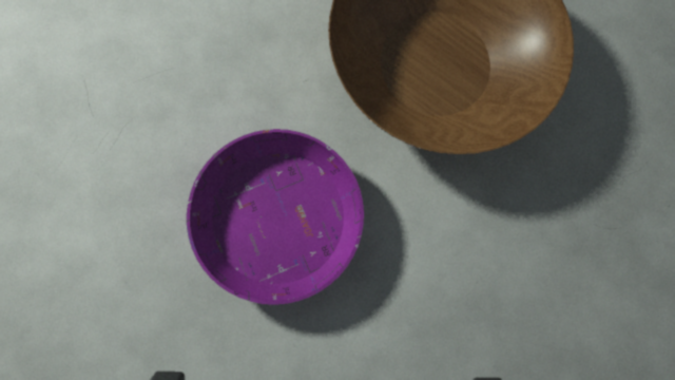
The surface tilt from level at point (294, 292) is 65 deg.
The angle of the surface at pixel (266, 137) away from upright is 22 deg.
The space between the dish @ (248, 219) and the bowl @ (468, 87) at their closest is 3 cm.
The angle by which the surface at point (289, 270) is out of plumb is 90 deg.
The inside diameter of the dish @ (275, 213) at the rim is 12 cm.
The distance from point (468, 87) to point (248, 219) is 20 cm.
